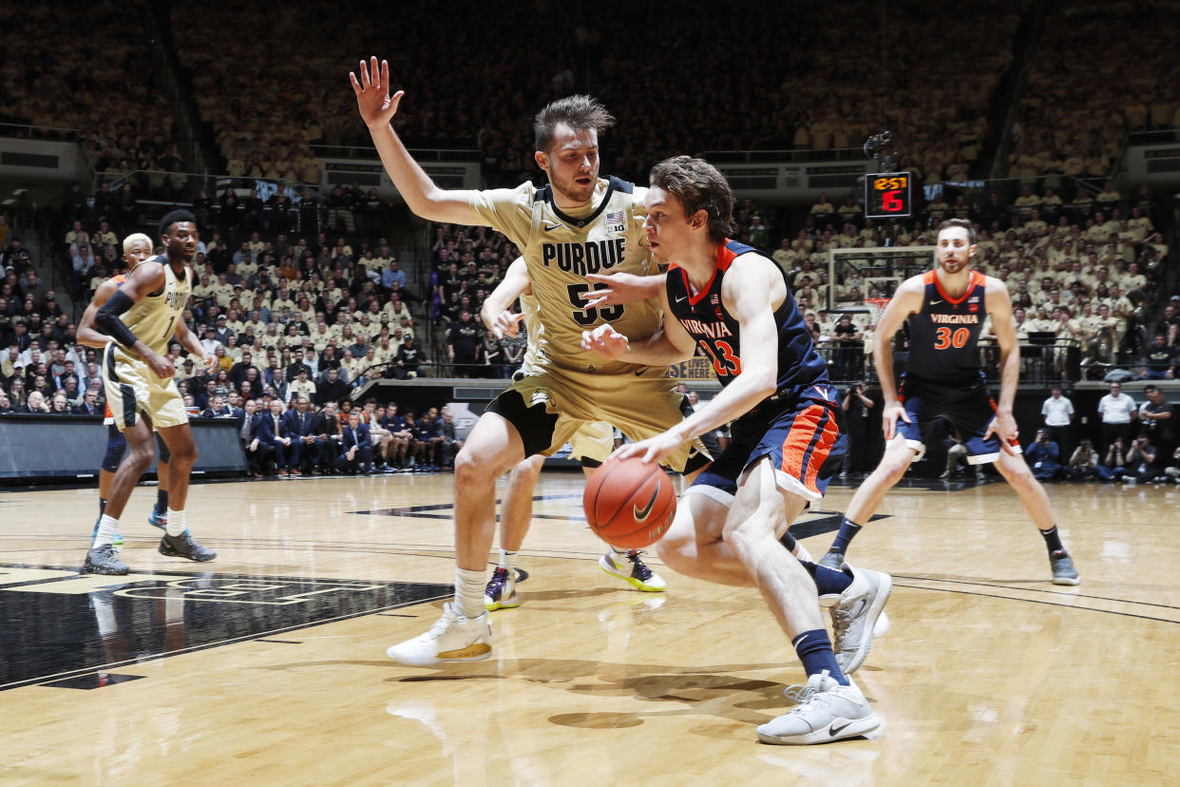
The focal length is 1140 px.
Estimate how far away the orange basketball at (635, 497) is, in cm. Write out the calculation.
Edges: (583, 503), (676, 503)
True span ≈ 26.8 cm
Span in pixels = 676 - 583 = 93 px
Distance from the camera = focal length · true span / span in pixels = 1140 · 26.8 / 93 = 328.5 cm
